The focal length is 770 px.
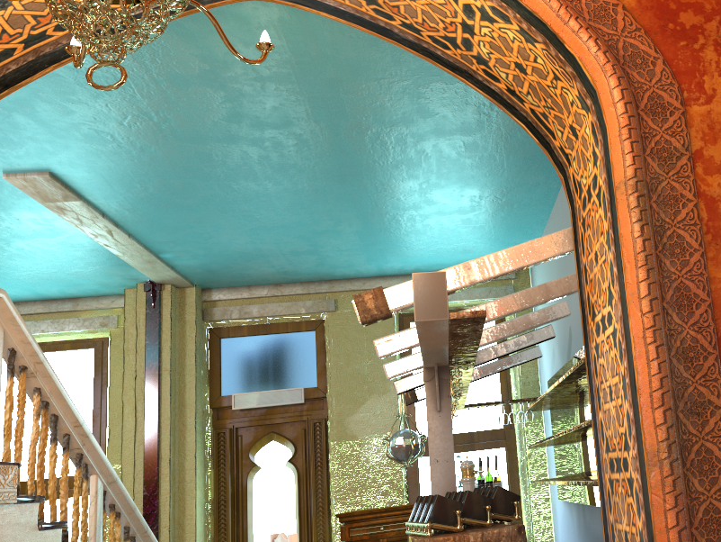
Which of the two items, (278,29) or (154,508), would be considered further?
(154,508)

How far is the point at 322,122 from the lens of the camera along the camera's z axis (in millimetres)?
6560

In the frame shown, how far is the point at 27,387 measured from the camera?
6.44 meters

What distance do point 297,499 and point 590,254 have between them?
788 centimetres

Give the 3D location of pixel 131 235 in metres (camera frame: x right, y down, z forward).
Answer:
(-2.30, -0.36, 9.14)

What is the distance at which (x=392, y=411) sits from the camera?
1076 cm

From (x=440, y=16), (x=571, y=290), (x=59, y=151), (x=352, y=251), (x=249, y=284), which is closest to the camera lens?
(x=440, y=16)

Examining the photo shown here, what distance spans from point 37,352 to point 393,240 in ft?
14.2

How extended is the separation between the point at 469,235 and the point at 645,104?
20.5ft

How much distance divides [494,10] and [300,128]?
3.09 meters

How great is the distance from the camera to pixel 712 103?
324cm

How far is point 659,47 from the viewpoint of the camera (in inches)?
132

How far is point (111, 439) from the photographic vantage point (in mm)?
11061

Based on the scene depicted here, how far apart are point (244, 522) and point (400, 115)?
6.58 m

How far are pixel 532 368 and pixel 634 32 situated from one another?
7848 mm

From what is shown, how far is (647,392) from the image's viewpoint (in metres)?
2.89

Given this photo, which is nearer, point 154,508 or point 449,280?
point 449,280

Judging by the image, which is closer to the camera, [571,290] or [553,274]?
[571,290]

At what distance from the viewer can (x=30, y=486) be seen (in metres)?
6.25

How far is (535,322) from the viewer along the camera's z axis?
6.71 metres

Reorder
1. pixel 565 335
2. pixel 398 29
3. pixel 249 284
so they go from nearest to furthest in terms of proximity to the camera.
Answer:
pixel 398 29 → pixel 565 335 → pixel 249 284

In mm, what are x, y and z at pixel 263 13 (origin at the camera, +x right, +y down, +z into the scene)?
(-574, -1566, 5138)

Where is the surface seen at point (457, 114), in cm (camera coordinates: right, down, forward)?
(76, -128, 640)
